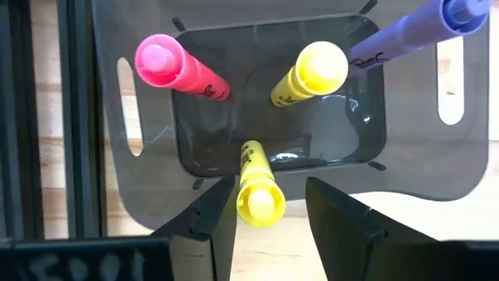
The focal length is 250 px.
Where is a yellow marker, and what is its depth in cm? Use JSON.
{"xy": [316, 77], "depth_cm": 8.6}
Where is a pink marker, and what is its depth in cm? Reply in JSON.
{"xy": [168, 69], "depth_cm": 8.7}
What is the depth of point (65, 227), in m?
0.216
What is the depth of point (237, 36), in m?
0.203
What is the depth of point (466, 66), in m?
0.138
